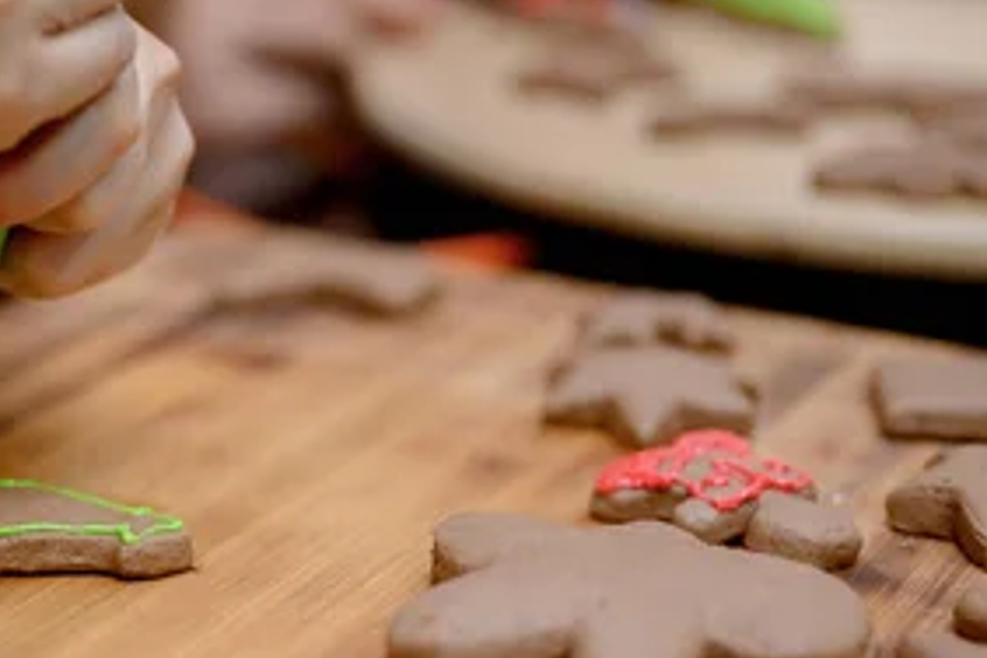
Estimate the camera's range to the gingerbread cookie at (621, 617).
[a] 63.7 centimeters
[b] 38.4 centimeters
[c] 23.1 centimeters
[a] 63.7 centimeters
